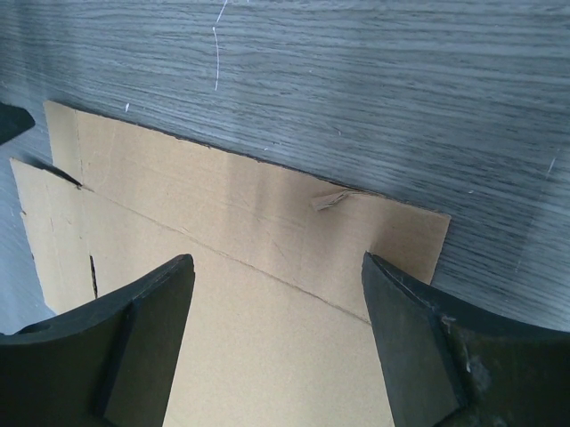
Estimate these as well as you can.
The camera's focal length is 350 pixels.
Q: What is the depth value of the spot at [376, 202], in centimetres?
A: 14
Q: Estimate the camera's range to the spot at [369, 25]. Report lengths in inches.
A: 5
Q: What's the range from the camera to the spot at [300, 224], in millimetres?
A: 169
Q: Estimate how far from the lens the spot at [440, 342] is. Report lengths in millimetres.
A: 77
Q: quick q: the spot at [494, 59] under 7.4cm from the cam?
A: Nope.
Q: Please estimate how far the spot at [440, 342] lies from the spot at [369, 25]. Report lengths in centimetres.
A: 11
